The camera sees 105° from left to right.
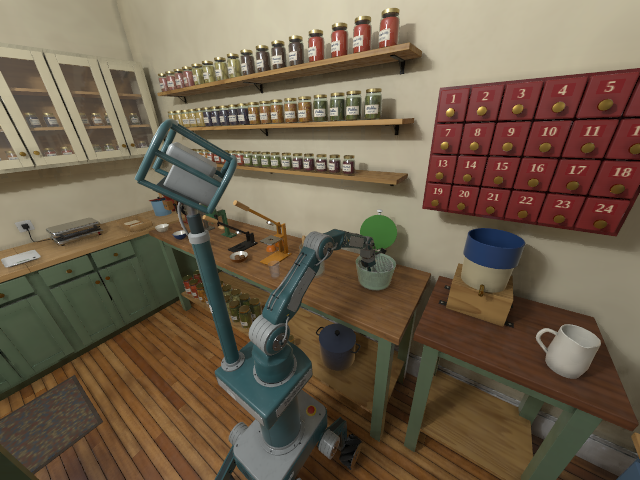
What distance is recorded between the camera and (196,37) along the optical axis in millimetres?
1760

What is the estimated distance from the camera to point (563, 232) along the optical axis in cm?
102.8

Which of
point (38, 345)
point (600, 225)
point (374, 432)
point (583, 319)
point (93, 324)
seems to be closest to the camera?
point (600, 225)

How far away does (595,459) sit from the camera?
4.208 feet

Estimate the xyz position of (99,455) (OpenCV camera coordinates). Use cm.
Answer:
(-126.8, 123.9, 141.7)

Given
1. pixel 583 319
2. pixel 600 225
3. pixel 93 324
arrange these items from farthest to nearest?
1. pixel 93 324
2. pixel 583 319
3. pixel 600 225

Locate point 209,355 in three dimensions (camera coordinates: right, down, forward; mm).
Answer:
(-900, 941, 2007)

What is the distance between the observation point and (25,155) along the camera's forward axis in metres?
1.68

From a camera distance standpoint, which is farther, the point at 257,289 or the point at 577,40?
the point at 257,289

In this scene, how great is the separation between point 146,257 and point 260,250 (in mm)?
1276

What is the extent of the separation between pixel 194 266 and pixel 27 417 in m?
1.48

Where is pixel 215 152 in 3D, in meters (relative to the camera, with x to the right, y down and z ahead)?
(-0.265, -0.222, 0.625)

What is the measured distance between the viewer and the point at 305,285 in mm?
906

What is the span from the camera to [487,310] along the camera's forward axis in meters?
1.04

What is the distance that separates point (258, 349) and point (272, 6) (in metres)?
1.75

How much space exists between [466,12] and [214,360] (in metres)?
2.52

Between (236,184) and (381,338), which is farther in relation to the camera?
(236,184)

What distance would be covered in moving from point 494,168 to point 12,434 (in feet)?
9.88

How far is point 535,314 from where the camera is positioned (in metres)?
1.08

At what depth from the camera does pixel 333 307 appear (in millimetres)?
1176

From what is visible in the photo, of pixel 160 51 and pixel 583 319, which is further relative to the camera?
pixel 160 51

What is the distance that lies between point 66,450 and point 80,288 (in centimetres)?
103.9

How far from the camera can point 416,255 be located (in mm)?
1437
